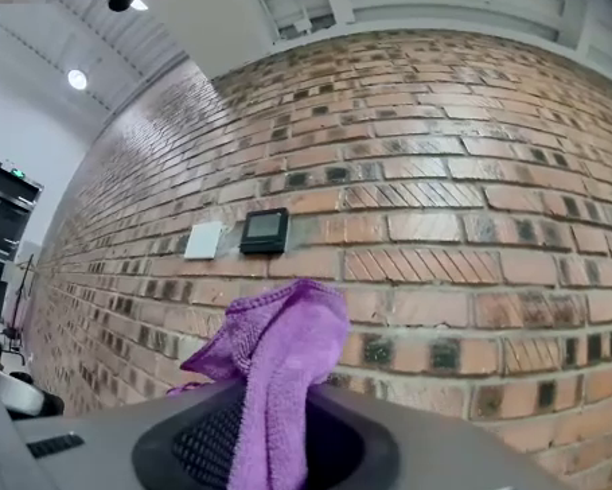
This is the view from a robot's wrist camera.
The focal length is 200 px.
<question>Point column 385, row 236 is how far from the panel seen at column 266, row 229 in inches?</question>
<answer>7.9 inches</answer>
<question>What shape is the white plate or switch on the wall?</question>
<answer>It is roughly square and flat.</answer>
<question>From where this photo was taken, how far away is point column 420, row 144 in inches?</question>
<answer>14.5 inches</answer>
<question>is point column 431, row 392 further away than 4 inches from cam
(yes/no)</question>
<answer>yes</answer>
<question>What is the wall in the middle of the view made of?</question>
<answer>Bricks</answer>
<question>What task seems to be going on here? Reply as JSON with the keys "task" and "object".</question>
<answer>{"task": "holding or moving a cloth", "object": "purple cloth"}</answer>
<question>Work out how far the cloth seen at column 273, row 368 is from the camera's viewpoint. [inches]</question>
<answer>3.2 inches</answer>
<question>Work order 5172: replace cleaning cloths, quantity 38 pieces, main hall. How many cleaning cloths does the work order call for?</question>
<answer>The work order calls for 38 pieces.</answer>
